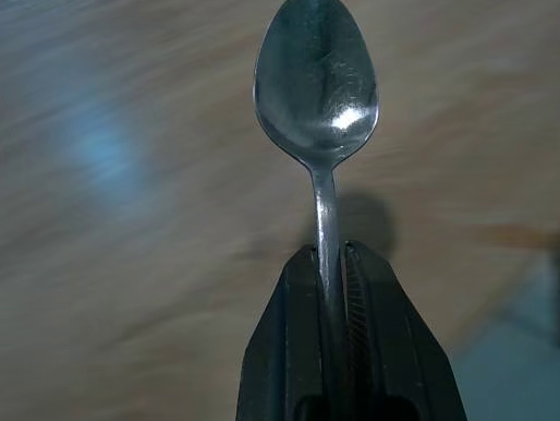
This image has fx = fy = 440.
Query: The spot at (180, 195) or the spot at (198, 62): which one is farther away from the camera?
Result: The spot at (198, 62)
Query: Say the depth of the spot at (443, 376).
Result: 2.7 inches
Query: Where in the image do you see the spoon, and how far from the camera (in inches)? Answer "none" if you can't see it.
Result: (316, 108), 4.8 inches
